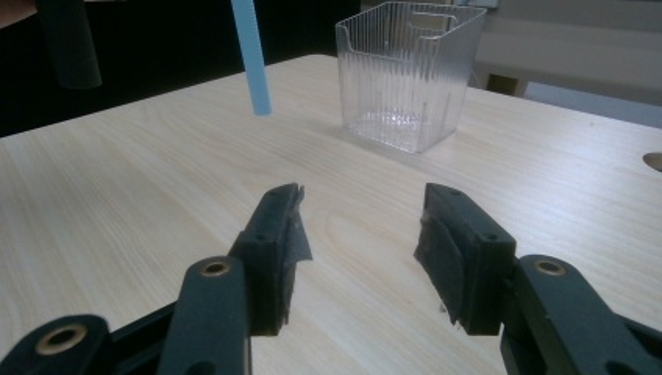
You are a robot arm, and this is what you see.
The camera sees point <71, 78> at a depth of 0.209 metres.
The scene depth at point <464, 105> is 0.423 metres.
Measured from the camera, the farther of point <498, 121> and point <590, 85> is point <590, 85>.
The distance from the camera to point <355, 133> is 0.363 metres.
From where the picture was taken, point <77, 189> is about 0.286 metres away.
The distance of point <77, 189> from point <498, 121> is about 0.423 metres.
Seen from the camera, point <476, 188> lies at a depth of 0.279 metres.
distance from point <355, 133> to point <71, 78> is roughly 0.243 metres
